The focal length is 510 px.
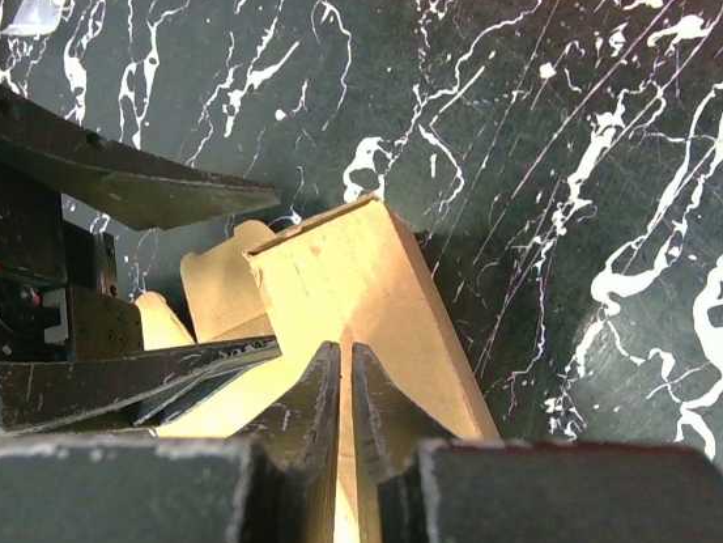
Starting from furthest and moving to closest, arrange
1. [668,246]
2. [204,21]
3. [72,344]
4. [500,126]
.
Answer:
[204,21], [500,126], [668,246], [72,344]

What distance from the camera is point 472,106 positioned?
0.246 meters

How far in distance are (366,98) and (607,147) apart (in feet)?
0.382

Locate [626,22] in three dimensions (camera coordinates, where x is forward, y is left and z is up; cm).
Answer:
(22.5, -11.4, 10.7)

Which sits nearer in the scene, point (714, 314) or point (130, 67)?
point (714, 314)

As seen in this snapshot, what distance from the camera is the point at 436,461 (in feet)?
0.109

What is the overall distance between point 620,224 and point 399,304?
0.122m

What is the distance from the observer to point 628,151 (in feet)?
0.733

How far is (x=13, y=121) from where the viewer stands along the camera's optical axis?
175 mm

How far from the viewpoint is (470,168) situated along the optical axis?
0.808 feet

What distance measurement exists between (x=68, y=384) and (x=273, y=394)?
126 millimetres

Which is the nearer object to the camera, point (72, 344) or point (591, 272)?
point (72, 344)

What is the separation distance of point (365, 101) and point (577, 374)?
0.548 ft

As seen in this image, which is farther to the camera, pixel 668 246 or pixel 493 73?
pixel 493 73

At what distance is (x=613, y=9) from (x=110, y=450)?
263mm

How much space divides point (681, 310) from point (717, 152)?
0.066 meters

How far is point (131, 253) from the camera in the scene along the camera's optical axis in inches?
12.37

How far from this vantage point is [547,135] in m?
0.235

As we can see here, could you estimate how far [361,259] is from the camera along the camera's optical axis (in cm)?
16.5

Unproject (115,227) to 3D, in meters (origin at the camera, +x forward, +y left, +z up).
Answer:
(0.319, 0.154, 0.028)

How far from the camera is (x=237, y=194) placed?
236mm

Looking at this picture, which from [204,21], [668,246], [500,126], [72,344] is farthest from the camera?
[204,21]

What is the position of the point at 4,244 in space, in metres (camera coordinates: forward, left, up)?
(0.174, 0.123, 0.010)
